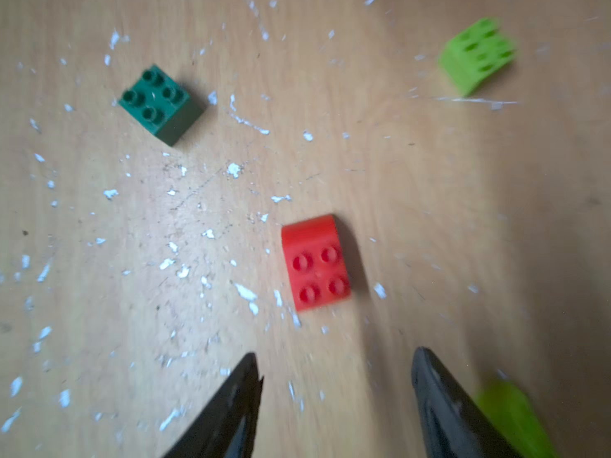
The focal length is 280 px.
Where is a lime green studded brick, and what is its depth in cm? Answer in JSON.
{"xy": [478, 51], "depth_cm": 17.7}
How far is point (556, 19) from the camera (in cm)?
20.3
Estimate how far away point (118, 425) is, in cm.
15.7
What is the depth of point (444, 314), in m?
0.168
